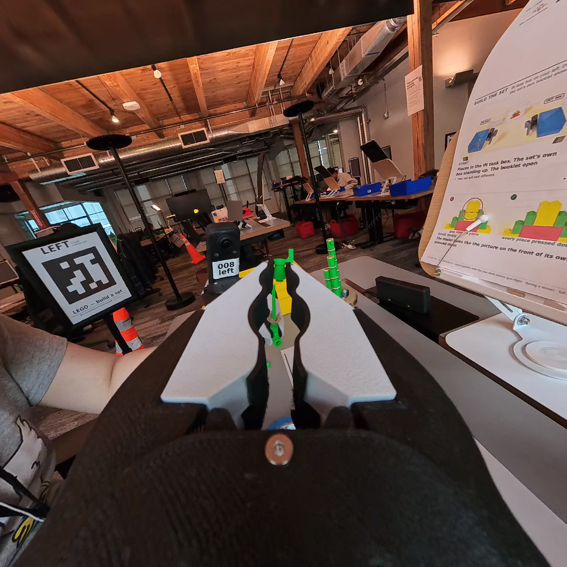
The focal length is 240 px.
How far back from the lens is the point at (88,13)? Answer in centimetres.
Roughly 191.7 centimetres
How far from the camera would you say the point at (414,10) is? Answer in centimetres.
Roughly 257.0 centimetres
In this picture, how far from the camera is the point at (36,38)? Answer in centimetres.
Roughly 191.4 centimetres
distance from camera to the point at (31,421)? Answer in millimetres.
Roughly 363 millimetres
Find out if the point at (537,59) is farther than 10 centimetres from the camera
Yes
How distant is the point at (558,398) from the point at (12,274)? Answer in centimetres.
Roughly 550.6 centimetres
